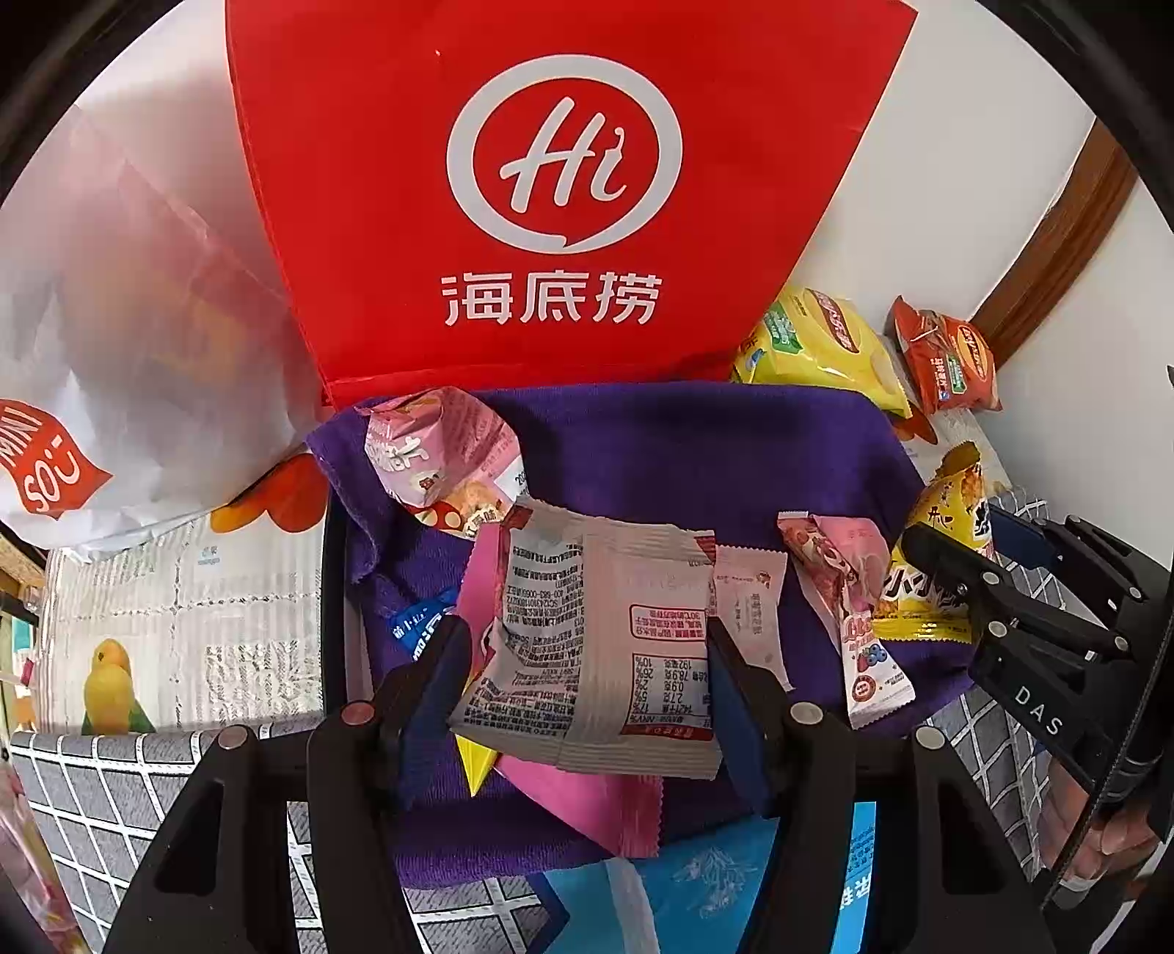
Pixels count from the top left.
[request] Reading the photo right to left like a line of Arabic text, do you come to the yellow packet at <808, 339> after or before the photo's centre?
[reply] before
[request] To swap the pink candy packet at <442, 452> and the yellow packet at <808, 339>, which way should someone at the camera slide the pink candy packet at <442, 452>, right or left?
[reply] right
[request] Would the yellow packet at <808, 339> need a longer hook than the pink candy packet at <442, 452> to pull it in to the camera?
[reply] yes
